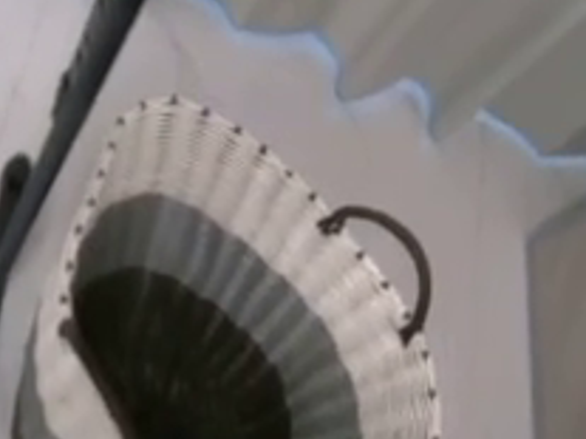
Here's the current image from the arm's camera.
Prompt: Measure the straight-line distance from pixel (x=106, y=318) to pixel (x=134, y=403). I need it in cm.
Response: 13.0 cm.

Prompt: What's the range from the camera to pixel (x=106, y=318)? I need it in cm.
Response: 112.0 cm.

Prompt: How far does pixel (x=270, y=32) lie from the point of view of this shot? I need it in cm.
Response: 157.3 cm.

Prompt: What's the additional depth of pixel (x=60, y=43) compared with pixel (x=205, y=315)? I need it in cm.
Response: 23.7 cm.

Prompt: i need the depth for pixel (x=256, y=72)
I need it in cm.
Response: 154.7 cm.

